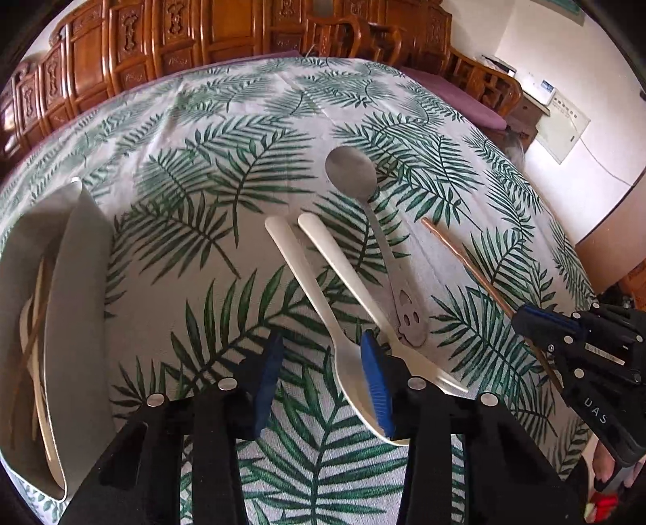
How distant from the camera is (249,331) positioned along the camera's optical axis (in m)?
0.13

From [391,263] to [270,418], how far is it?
4.76 inches

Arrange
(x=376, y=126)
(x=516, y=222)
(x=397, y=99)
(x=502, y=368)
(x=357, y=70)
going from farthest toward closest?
(x=357, y=70), (x=397, y=99), (x=376, y=126), (x=516, y=222), (x=502, y=368)

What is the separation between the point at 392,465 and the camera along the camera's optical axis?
0.10m

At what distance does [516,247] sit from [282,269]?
222mm

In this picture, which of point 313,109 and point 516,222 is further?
point 313,109

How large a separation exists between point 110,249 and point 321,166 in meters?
0.19

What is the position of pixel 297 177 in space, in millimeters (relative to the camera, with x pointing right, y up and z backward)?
(-20, 79, -191)

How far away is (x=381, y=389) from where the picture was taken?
8.0 cm

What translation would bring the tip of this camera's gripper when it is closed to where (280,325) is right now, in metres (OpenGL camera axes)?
(-0.023, 0.007, -0.004)

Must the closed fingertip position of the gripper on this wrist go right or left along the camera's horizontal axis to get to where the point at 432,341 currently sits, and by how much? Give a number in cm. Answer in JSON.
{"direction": "right", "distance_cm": 6.8}

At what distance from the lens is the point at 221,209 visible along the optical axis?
0.550ft

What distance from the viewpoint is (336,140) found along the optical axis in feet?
0.74

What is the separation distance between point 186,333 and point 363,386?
0.10 metres

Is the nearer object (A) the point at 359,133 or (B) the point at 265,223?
(B) the point at 265,223

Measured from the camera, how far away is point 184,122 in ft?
0.75

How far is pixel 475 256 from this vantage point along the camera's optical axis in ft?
0.58

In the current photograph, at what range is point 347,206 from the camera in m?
0.18

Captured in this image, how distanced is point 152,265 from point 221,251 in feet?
0.17

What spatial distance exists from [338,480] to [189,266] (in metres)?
0.15

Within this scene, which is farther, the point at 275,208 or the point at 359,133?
the point at 359,133

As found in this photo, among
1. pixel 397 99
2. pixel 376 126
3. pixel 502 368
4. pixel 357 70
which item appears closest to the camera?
pixel 502 368

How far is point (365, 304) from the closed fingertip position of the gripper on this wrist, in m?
0.03

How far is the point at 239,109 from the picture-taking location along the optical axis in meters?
0.25

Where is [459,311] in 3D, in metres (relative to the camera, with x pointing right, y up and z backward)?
(0.094, -0.025, -0.151)

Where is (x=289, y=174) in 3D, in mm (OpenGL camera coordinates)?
(-28, 83, -192)

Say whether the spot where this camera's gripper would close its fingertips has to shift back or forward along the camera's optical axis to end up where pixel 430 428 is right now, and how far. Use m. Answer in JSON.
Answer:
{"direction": "back", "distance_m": 0.075}
